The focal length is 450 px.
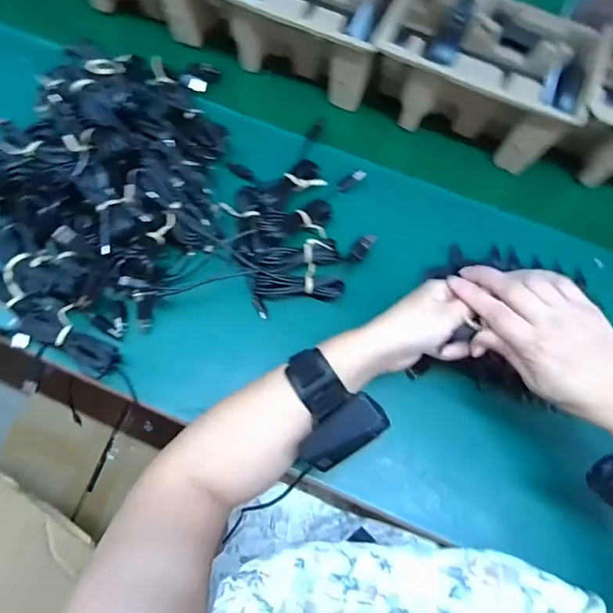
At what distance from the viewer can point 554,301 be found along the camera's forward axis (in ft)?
1.149

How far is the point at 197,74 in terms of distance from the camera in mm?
534

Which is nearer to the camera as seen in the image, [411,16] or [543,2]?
[411,16]

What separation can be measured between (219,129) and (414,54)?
0.727 feet

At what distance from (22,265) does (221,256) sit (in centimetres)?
17.9

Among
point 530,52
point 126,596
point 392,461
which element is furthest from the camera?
point 530,52

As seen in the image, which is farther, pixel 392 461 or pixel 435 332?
pixel 392 461

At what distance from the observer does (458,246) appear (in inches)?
19.16

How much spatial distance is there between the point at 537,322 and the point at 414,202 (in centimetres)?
20.8

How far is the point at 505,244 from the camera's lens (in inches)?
18.87

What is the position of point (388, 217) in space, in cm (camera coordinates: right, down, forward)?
(9.3, -10.3, 50.3)

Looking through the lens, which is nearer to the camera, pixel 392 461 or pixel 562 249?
pixel 392 461

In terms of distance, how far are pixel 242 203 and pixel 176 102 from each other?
0.487 ft

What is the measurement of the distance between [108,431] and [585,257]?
85.3 centimetres

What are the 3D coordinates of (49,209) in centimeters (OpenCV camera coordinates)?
(-24.6, -9.5, 42.0)

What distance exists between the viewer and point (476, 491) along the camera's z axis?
16.79 inches

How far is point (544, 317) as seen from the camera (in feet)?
1.131

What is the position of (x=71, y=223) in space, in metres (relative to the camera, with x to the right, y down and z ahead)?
(-0.235, -0.085, 0.439)

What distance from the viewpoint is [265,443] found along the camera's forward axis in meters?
0.359

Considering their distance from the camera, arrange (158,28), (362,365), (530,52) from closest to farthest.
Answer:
(362,365) < (530,52) < (158,28)

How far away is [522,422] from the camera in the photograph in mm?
442

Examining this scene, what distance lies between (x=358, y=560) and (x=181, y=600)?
11.7 centimetres

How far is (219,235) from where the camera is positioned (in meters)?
0.471
